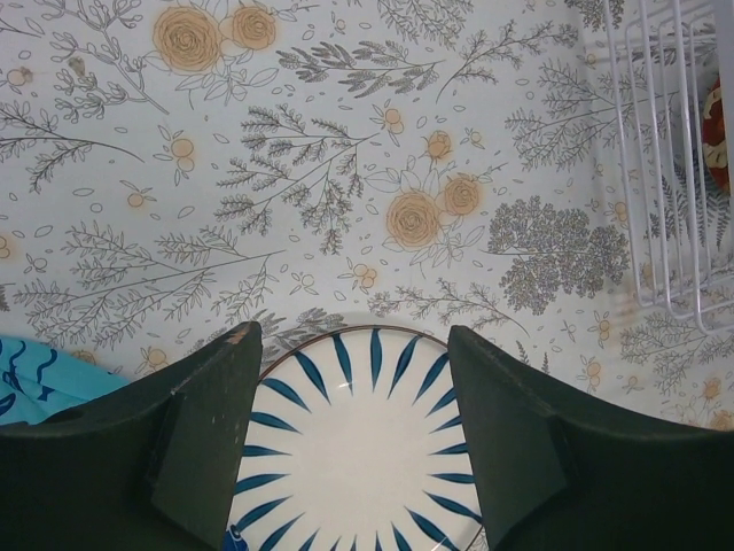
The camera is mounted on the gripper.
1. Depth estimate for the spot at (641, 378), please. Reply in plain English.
37.9cm.
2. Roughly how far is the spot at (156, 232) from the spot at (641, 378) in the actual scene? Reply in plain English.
Somewhere around 39.7cm.
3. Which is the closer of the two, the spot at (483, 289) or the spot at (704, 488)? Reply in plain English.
The spot at (704, 488) sits closer.
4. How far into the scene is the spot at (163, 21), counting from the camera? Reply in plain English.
Estimated at 26.8cm.
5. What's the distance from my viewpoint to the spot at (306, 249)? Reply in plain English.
Approximately 30.0cm.
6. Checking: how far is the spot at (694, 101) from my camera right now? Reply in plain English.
36.6cm, roughly.
